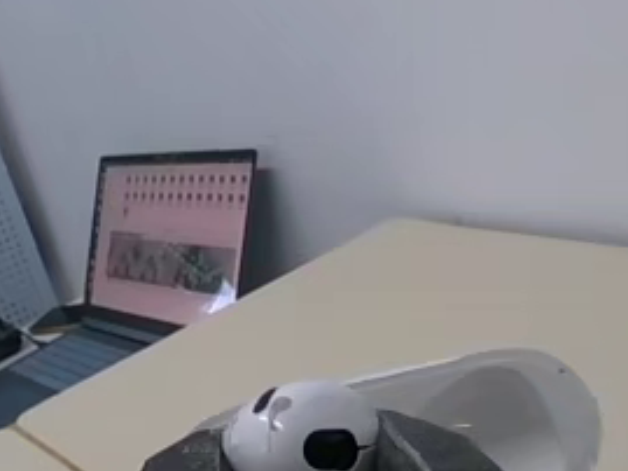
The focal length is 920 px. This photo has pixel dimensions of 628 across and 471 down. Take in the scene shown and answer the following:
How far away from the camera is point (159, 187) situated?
3.829 feet

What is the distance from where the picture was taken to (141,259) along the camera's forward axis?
1237 mm

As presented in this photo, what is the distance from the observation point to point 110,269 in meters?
1.29

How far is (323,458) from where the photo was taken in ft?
0.31

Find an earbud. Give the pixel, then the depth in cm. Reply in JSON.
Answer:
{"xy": [295, 439], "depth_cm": 9.3}

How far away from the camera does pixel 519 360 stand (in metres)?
0.12

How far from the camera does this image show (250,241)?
110.8 centimetres

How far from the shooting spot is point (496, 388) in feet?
0.39

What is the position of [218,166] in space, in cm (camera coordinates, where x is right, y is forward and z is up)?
(-11.2, 107.3, 7.7)

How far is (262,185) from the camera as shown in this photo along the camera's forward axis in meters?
1.07
